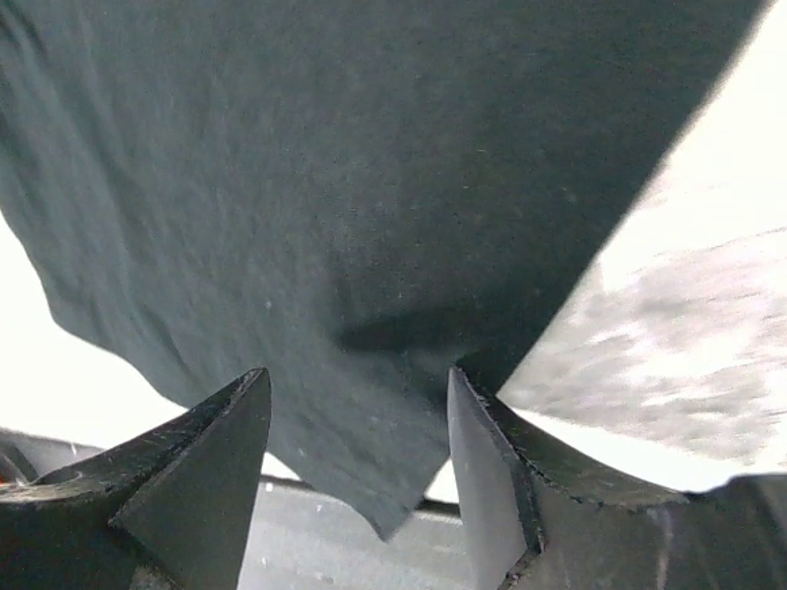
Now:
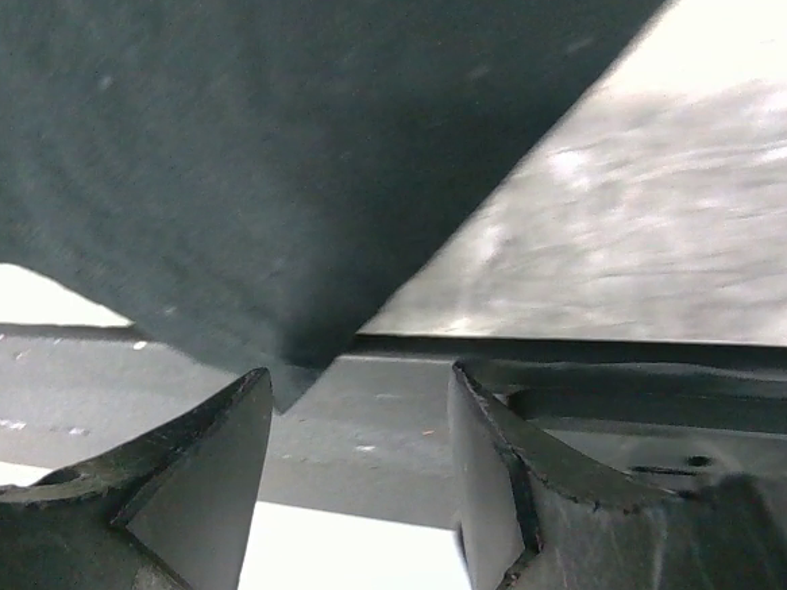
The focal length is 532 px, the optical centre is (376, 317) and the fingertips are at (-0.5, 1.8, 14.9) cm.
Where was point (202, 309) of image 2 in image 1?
[323, 452]
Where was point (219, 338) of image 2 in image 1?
[336, 474]
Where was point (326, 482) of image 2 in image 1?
out of view
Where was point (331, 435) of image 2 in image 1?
[405, 578]
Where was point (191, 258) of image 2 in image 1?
[315, 415]
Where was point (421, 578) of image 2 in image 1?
out of view
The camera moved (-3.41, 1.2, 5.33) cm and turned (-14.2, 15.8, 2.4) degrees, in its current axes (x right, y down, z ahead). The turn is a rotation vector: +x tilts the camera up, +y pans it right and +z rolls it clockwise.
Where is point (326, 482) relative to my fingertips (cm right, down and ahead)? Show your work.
Same point in image 1: out of view, so can't triangulate
Depth ≈ 22.2 cm
Right of the camera = (x − centre x) × depth / focal length = (326 − 376) × 22.2 / 532 = -2.1 cm
Down from the camera = (y − centre y) × depth / focal length = (482 − 317) × 22.2 / 532 = 6.9 cm
Offset = (right, down, depth) − fingertips = (-2.1, 6.9, 22.2) − (-0.5, 1.8, 14.9) = (-1.6, 5.1, 7.3) cm
Would the fingertips close on that exact spot? no
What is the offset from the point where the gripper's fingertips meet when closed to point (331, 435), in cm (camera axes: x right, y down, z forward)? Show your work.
Same point in image 1: (405, 578)
Lens distortion: small
Corrected for the turn = (405, 578) rotated by (14.2, -15.8, -2.4) degrees = (267, 434)
Shift in x = 267 − 331 = -64 px
Pixels from centre = 267 − 376 = -109 px
Depth = (focal length × move right − pixels from centre × move ahead) / shift = (532 × (-3.41) − (-109) × 5.33) / (-64) = (-1814.12 − (-580.97)) / (-64) = -1233.15 / (-64) = 19.3 cm
Right of the camera = (x − centre x) × depth / focal length = (331 − 376) × 19.3 / 532 = -1.6 cm
Down from the camera = (y − centre y) × depth / focal length = (435 − 317) × 19.3 / 532 = 4.3 cm
Offset = (right, down, depth) − fingertips = (-1.6, 4.3, 19.3) − (-0.5, 1.8, 14.9) = (-1.1, 2.5, 4.4) cm
Would the fingertips close on that exact spot? no
